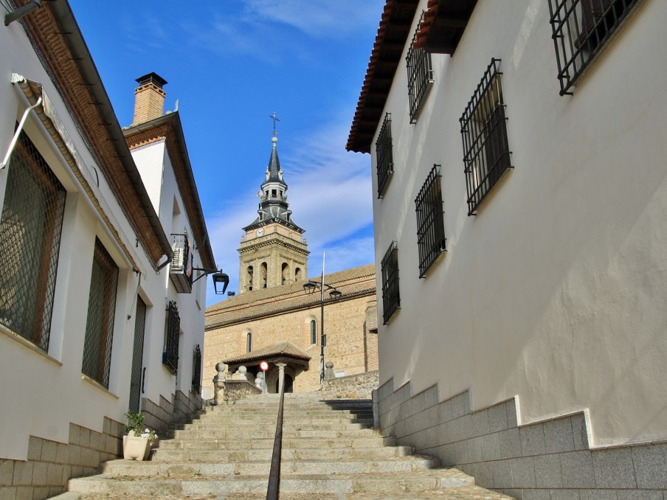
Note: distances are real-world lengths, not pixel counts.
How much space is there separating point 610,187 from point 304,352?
35.4m

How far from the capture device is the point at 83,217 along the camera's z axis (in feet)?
22.8

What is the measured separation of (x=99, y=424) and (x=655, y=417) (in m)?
6.10

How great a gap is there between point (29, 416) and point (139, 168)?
6614 millimetres

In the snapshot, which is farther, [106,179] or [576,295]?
[106,179]

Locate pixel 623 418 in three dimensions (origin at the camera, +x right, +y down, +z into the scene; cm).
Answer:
(176, 102, 398)

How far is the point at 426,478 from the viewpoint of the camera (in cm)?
629

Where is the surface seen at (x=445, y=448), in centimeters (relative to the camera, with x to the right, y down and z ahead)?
(126, 223, 733)

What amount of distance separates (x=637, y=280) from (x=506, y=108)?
102 inches

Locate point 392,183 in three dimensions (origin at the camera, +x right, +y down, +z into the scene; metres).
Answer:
(0.98, -1.10, 10.86)

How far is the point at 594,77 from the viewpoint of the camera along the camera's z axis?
441 cm

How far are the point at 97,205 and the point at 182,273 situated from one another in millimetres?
5495

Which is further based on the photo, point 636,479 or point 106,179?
point 106,179

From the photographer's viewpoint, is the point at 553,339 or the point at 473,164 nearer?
the point at 553,339

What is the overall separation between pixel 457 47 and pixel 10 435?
6055mm

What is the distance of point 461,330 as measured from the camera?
7.00 metres

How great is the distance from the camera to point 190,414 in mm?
14789

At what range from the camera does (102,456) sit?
25.0 feet

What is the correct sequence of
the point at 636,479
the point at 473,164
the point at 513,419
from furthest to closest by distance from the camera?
the point at 473,164 → the point at 513,419 → the point at 636,479

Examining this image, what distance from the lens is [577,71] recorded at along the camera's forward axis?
4.59 m

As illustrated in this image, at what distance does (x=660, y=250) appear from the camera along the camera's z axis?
3.65 metres

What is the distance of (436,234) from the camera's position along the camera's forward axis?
26.7ft

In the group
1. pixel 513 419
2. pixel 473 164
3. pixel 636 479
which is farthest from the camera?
pixel 473 164
